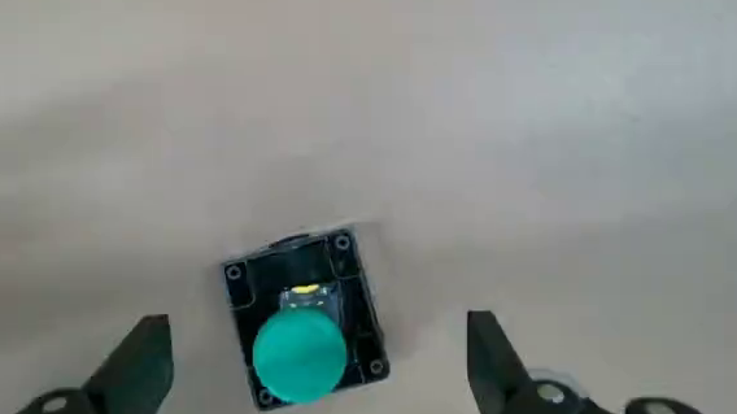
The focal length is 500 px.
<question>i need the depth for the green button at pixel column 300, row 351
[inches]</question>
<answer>8.6 inches</answer>
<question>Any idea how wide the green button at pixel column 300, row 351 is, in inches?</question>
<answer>1.6 inches</answer>
